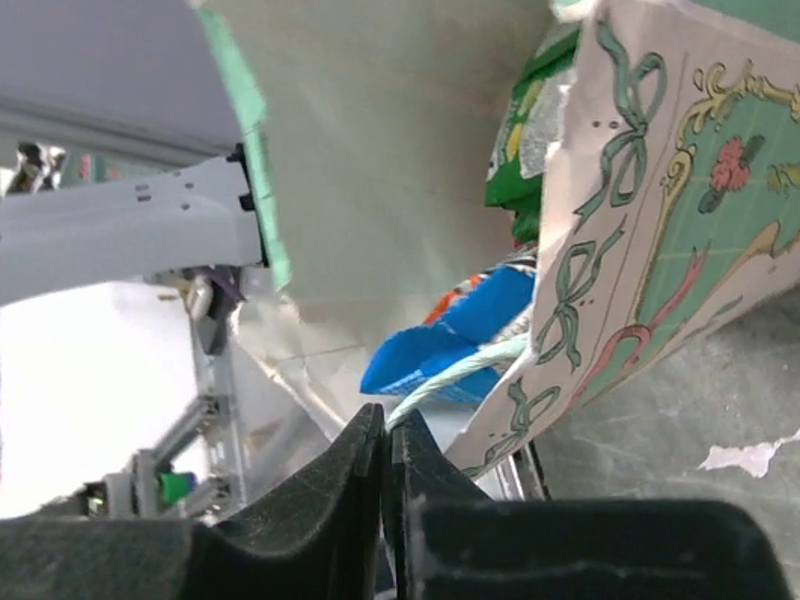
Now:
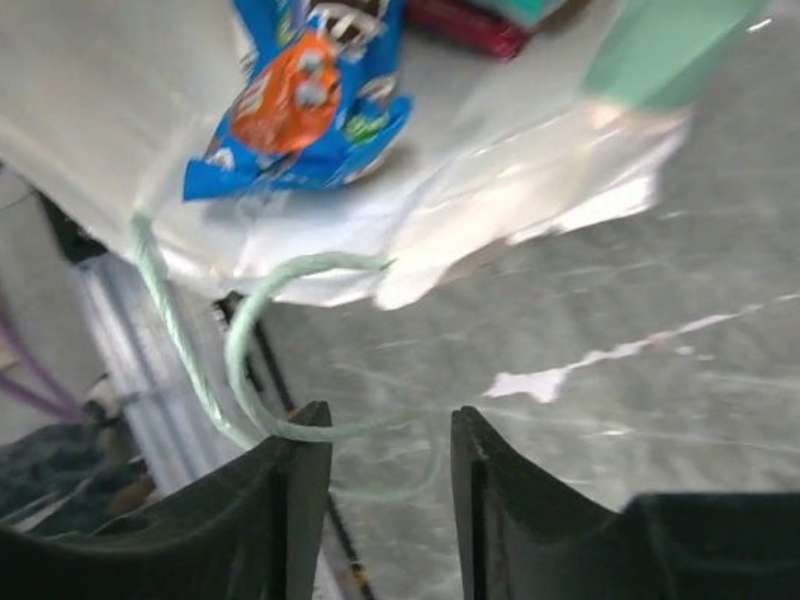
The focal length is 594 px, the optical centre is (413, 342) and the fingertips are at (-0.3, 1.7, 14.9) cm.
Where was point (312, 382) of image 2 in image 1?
[556, 451]
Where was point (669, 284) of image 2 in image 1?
out of view
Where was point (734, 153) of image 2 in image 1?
out of view
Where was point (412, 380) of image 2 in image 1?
[634, 452]
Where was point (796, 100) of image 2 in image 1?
out of view
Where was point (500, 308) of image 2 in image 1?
[710, 385]
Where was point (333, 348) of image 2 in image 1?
[572, 423]
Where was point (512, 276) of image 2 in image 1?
[719, 357]
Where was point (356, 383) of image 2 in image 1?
[590, 453]
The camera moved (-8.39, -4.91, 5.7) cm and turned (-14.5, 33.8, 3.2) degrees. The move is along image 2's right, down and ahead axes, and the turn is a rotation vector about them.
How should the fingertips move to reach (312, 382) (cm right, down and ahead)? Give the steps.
Match in image 1: (556, 451)
Lens distortion: small
Without the rotation = (556, 451) rotated by (14.5, -33.8, -3.2) degrees = (194, 298)
Disparity in x = 194 - 312 = -118 px
Pixels from centre = 194 - 413 = -219 px
Depth = (focal length · move right - pixels from centre · move ahead) / disparity = (594 · (-8.39) - (-219) · 5.7) / (-118) = (-4983.66 - (-1248.3)) / (-118) = -3735.36 / (-118) = 31.7 cm
Right of the camera = (x - centre x) · depth / focal length = (312 - 413) · 31.7 / 594 = -5.4 cm
Down from the camera = (y - centre y) · depth / focal length = (382 - 342) · 31.7 / 594 = 2.1 cm
Offset = (right, down, depth) - fingertips = (-5.4, 2.1, 31.7) - (-0.3, 1.7, 14.9) = (-5.1, 0.4, 16.8) cm
Would closing now pinch that exact spot? no
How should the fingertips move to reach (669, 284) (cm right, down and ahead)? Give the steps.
Match in image 1: out of view, so can't triangulate
Estimated depth ≈ 25.5 cm
Right of the camera = (x - centre x) · depth / focal length = (669 - 413) · 25.5 / 594 = 11.0 cm
Down from the camera = (y - centre y) · depth / focal length = (284 - 342) · 25.5 / 594 = -2.5 cm
Offset = (right, down, depth) - fingertips = (11.0, -2.5, 25.5) - (-0.3, 1.7, 14.9) = (11.3, -4.2, 10.6) cm
Would closing now pinch that exact spot? no
